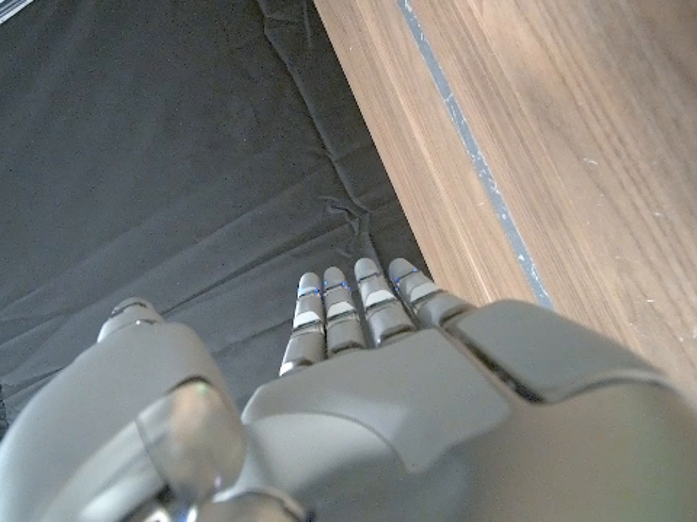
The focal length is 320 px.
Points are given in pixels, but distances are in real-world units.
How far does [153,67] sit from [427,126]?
0.583 meters

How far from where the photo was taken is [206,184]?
58.4 cm

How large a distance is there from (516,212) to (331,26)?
1.537ft

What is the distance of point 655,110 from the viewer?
176mm

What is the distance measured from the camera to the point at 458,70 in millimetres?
299

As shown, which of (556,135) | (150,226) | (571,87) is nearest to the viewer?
(571,87)

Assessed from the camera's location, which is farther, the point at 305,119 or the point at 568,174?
the point at 305,119

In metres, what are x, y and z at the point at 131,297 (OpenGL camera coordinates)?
(-0.409, -0.064, -0.552)

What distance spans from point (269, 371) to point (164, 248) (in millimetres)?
290

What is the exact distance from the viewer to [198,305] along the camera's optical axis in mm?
554

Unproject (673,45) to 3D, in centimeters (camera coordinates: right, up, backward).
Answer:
(13.3, 8.3, -16.1)

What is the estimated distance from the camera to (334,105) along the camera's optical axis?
60.6cm

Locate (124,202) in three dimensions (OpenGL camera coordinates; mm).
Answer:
(-442, 107, -579)

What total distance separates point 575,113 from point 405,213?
365 mm

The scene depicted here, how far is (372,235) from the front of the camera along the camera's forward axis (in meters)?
0.576

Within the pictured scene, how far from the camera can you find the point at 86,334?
1.776ft

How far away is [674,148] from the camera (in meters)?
0.176

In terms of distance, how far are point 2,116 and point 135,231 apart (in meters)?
0.421

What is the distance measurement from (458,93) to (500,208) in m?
0.102

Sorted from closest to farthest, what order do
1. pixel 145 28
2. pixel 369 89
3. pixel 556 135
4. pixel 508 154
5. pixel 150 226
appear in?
pixel 556 135 < pixel 508 154 < pixel 369 89 < pixel 150 226 < pixel 145 28

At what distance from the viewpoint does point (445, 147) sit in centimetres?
37.2

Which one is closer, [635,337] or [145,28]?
[635,337]
